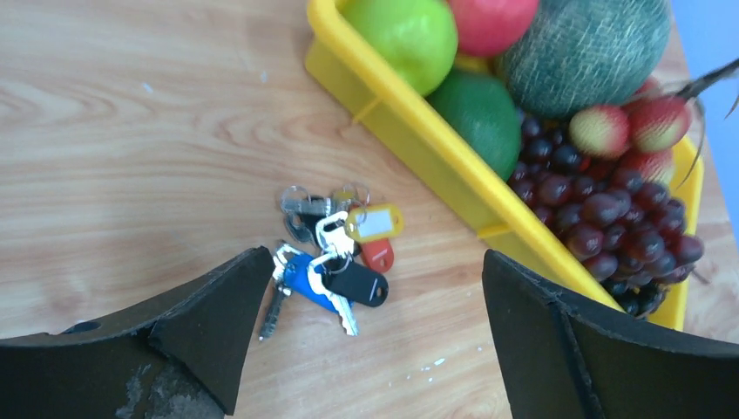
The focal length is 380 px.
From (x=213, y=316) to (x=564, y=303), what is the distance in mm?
92

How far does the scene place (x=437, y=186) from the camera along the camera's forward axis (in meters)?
0.268

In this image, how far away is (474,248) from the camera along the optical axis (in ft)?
0.955

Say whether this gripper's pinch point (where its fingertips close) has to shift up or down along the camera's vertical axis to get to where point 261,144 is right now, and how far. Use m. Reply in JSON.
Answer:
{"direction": "up", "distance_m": 0.058}

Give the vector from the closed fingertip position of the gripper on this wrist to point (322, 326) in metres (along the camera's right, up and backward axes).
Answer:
(-0.030, -0.049, -0.070)

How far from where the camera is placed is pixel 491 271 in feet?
0.441

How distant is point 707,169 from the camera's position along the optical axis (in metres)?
0.551

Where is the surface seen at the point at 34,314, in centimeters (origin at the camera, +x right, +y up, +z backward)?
(-14.6, -4.3, -15.9)

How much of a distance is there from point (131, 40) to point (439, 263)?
229 millimetres

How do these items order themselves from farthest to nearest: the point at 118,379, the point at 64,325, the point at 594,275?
1. the point at 594,275
2. the point at 64,325
3. the point at 118,379

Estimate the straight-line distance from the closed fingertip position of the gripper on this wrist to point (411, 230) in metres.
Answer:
0.118

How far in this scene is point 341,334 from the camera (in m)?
0.225

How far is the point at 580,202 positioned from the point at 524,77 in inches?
4.11

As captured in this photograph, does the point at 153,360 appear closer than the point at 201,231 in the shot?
Yes

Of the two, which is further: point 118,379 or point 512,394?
point 512,394

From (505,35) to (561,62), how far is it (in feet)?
0.154

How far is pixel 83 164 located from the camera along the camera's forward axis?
0.177 meters

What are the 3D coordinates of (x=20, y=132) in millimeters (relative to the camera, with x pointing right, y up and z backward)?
(-161, 36, -168)

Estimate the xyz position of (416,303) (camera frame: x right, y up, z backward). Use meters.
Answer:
(0.027, -0.061, -0.255)

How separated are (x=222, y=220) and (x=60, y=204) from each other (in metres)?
0.070

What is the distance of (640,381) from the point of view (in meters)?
0.060

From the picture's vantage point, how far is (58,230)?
0.168m

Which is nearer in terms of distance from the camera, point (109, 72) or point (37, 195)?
point (37, 195)

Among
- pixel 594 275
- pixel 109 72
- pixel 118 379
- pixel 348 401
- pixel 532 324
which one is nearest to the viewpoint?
pixel 118 379

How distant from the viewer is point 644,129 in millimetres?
253

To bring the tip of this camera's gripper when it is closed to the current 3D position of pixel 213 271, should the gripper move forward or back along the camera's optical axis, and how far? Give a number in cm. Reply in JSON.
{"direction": "back", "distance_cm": 3.9}

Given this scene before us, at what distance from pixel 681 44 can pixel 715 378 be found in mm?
749
